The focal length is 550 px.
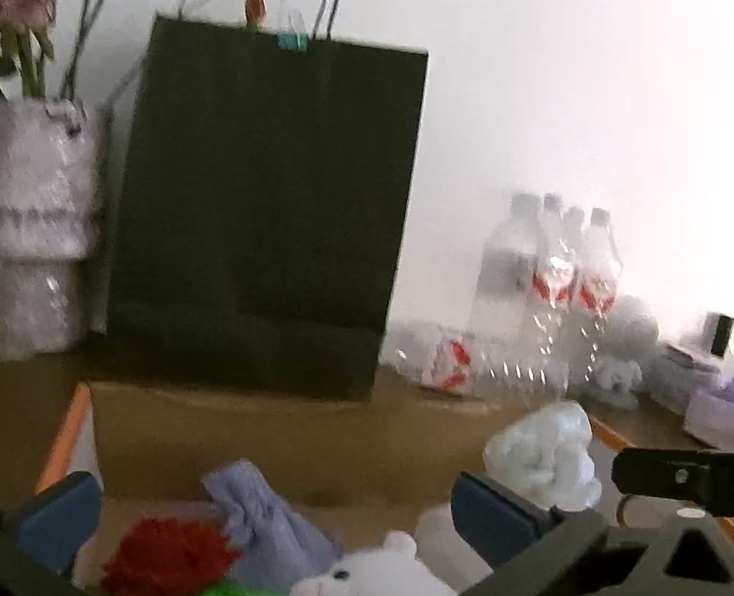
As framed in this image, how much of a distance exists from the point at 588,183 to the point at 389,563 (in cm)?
58.7

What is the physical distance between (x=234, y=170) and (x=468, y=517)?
0.40m

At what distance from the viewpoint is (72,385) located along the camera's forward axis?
16.31 inches

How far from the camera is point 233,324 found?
48.5 centimetres

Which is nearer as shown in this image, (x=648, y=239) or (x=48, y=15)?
(x=48, y=15)

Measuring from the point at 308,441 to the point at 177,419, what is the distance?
0.08m

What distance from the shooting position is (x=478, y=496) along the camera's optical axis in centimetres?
12.4

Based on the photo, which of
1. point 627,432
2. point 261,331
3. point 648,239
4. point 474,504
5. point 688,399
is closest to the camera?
point 474,504

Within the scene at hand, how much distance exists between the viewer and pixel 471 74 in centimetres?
59.4

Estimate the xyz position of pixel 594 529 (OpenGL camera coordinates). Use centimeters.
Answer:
(4.2, -4.0, -8.6)

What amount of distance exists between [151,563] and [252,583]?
0.04m

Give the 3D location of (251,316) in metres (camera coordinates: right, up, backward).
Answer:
(-0.103, -0.016, -0.487)

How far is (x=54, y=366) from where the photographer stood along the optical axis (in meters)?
0.44

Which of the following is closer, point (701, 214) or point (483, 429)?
point (483, 429)

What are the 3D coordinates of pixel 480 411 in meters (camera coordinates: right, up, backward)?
(0.076, -0.073, -0.354)

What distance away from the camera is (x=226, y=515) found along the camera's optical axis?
0.843 ft

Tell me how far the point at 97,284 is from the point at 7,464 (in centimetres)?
27.1

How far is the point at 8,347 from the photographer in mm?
435

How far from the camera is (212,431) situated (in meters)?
0.30

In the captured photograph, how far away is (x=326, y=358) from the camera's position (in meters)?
0.51

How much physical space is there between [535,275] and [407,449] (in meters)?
0.34

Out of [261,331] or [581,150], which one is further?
[581,150]

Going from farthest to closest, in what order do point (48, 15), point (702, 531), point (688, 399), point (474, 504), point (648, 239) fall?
point (648, 239)
point (688, 399)
point (48, 15)
point (474, 504)
point (702, 531)
